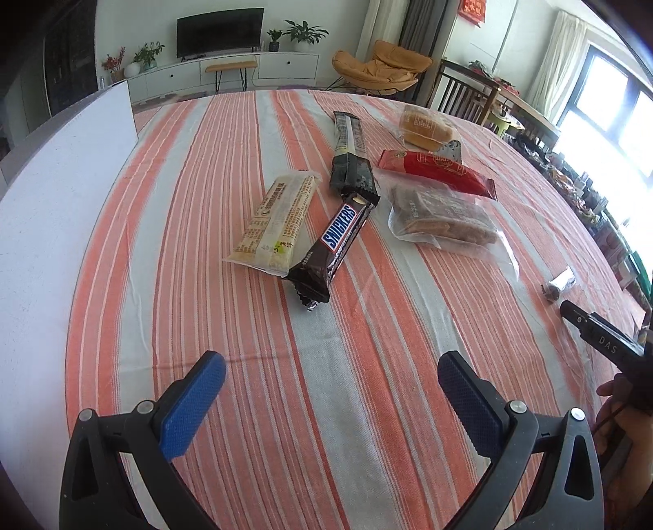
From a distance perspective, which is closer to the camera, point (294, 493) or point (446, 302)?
point (294, 493)

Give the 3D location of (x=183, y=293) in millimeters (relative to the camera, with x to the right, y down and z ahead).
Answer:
(-89, 9, 135)

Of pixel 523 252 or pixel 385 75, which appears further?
pixel 385 75

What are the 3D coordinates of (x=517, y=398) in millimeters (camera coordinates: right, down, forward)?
(134, 85, 127)

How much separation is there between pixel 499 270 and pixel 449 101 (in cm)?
230.2

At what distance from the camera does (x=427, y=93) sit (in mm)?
1792

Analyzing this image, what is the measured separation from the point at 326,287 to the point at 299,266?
19mm

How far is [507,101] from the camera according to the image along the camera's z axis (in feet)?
5.399

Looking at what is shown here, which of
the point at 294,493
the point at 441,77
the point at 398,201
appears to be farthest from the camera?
the point at 441,77

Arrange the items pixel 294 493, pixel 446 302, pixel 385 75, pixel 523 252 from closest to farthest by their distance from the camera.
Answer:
pixel 294 493 < pixel 446 302 < pixel 523 252 < pixel 385 75

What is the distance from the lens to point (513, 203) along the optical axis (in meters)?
0.285

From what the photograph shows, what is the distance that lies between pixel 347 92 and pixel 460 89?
1.027 m

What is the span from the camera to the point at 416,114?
0.260 meters

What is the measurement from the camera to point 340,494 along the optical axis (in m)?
0.089

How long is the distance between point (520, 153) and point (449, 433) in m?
0.950

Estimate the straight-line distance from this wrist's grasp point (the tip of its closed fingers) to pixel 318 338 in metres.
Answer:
0.008

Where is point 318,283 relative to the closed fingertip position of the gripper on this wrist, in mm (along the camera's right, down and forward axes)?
(-6, -33, 8)

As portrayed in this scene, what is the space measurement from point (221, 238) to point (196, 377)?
0.351 ft

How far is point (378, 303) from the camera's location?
15.4 centimetres

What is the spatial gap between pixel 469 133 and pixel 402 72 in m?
1.511

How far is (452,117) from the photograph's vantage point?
513mm

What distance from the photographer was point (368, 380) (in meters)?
0.126

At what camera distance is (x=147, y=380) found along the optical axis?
102 mm

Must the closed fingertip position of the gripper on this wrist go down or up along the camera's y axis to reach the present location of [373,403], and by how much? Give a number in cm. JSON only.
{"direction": "down", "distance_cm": 3.0}

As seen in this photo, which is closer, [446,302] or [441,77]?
[446,302]

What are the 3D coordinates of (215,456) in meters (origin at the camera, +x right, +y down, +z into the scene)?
(-0.055, 0.086, 0.090)

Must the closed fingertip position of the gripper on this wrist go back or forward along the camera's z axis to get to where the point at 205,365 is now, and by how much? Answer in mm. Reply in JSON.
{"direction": "back", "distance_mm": 39}
